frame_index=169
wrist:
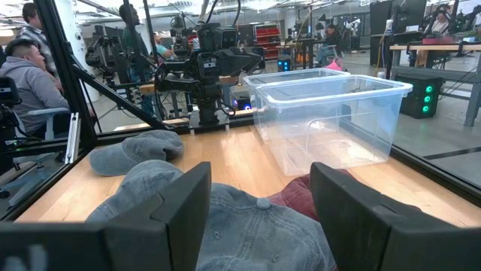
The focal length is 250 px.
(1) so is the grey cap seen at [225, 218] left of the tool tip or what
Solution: Yes
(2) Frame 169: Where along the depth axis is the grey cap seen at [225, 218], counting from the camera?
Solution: About 25.3 cm from the camera.
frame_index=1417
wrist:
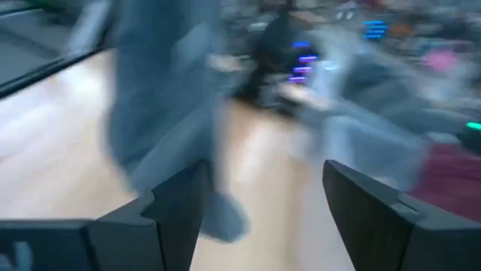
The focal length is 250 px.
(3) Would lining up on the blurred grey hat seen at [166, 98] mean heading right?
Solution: No
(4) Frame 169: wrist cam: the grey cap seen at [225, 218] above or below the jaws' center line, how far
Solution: Looks like 11.5 cm down.
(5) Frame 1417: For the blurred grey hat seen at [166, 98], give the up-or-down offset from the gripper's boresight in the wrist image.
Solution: Move 3.1 cm up.
